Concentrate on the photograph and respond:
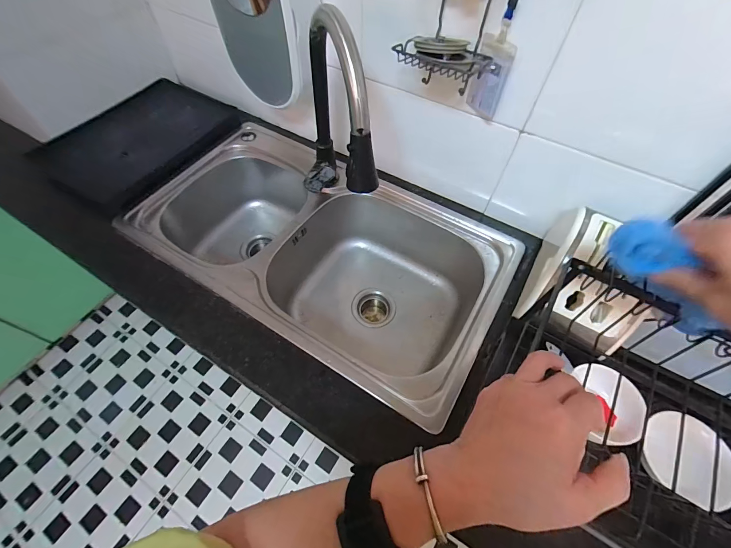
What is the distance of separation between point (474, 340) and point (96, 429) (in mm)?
1312

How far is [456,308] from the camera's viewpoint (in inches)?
31.05

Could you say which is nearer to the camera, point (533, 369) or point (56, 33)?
point (533, 369)

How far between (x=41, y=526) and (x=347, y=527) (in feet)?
4.53

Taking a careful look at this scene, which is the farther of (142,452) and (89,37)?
(142,452)

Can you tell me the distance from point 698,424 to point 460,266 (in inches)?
19.29

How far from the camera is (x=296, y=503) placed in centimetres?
26.4

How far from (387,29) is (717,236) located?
0.62 m

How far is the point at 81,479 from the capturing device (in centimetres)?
107.2

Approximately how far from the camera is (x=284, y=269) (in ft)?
2.45

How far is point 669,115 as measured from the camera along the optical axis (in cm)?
48.5

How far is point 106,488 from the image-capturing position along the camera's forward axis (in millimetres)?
1070

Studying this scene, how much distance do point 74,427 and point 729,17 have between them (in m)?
1.82

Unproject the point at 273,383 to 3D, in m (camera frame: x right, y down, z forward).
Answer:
(-0.150, 0.179, 0.540)

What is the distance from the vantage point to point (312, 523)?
0.811ft

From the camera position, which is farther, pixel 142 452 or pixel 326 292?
pixel 142 452

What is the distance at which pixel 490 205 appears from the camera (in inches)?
29.47

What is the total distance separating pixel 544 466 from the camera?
0.701 ft

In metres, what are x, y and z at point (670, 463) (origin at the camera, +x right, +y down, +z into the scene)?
(0.453, 0.281, 0.490)

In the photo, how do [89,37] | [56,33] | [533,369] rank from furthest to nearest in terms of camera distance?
1. [89,37]
2. [56,33]
3. [533,369]

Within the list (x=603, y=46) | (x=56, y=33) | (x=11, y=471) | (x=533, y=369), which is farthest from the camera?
(x=11, y=471)

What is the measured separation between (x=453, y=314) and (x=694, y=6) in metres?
0.60

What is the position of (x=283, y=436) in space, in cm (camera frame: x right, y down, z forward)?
(-28.9, 57.0, 115.9)
